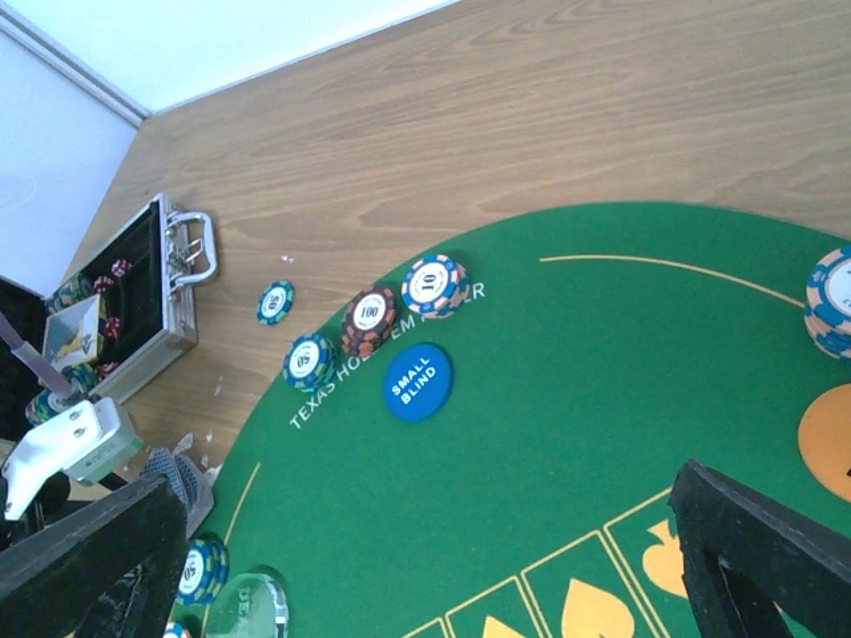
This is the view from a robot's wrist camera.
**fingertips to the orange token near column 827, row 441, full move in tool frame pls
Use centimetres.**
right 15.7 centimetres, down 6.0 centimetres, forward 8.9 centimetres

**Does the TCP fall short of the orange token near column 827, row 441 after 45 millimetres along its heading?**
yes

